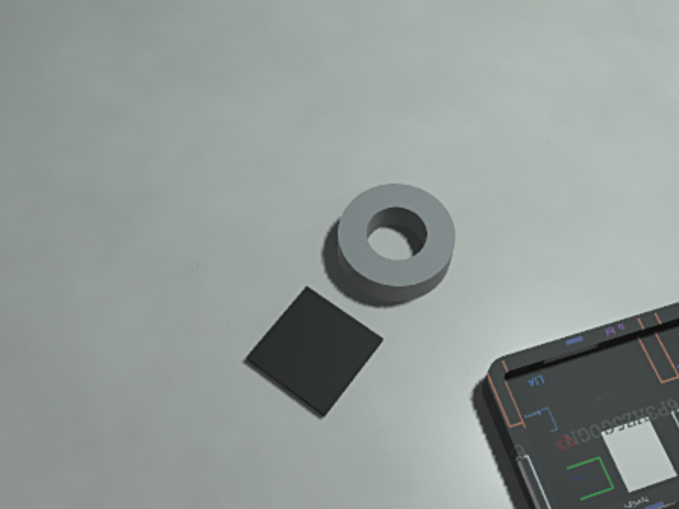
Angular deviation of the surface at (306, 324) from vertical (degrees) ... 90°
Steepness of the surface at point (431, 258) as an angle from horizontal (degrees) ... 0°
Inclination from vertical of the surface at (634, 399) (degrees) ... 90°
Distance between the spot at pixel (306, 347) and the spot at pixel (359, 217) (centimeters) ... 7 cm
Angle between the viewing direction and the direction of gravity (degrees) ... 28°
